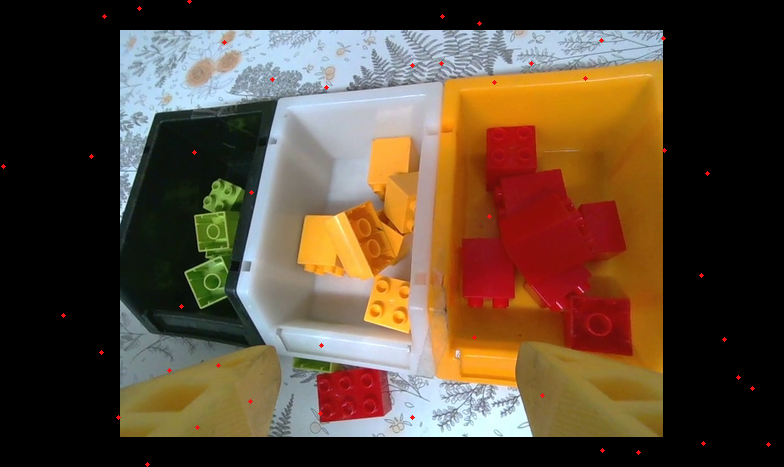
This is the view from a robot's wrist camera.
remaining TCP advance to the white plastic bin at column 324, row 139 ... 0.208 meters.
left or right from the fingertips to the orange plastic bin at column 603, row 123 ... Right.
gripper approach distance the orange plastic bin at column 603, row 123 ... 0.149 meters.
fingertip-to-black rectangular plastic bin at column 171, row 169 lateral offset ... Left: 0.189 meters.
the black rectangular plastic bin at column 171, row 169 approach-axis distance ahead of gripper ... 0.208 meters.
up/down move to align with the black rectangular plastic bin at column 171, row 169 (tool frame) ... Up: 0.003 meters.
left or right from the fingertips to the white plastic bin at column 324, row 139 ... Left.
